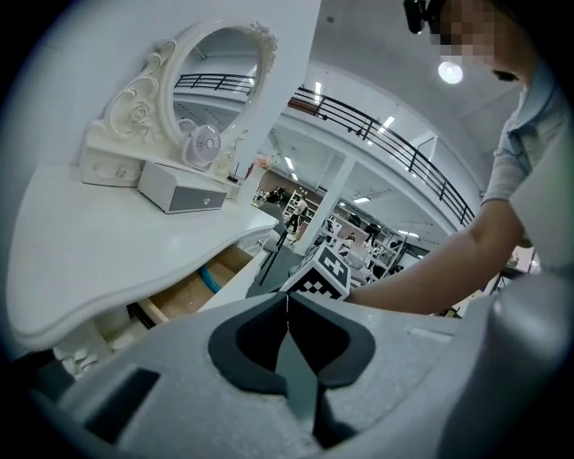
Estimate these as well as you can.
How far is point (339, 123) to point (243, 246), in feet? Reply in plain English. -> The straight-line distance between point (339, 123) and point (243, 246) is 12 feet.
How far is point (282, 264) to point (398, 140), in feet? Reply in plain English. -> The straight-line distance between point (282, 264) and point (398, 140) is 13 feet.
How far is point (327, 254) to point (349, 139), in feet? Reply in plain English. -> The straight-line distance between point (327, 254) and point (349, 139) is 10 feet.
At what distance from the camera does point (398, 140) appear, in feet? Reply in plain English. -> Measured from the camera, point (398, 140) is 8 feet away.
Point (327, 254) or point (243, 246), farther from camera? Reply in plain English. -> Of point (327, 254) and point (243, 246), the one with the larger depth is point (243, 246).
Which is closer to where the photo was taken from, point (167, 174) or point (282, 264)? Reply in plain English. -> Measured from the camera, the closer of point (167, 174) and point (282, 264) is point (167, 174).
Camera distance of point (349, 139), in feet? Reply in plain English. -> Point (349, 139) has a depth from the camera of 8 feet.
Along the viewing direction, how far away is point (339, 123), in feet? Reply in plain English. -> Point (339, 123) appears at a camera distance of 9 feet.
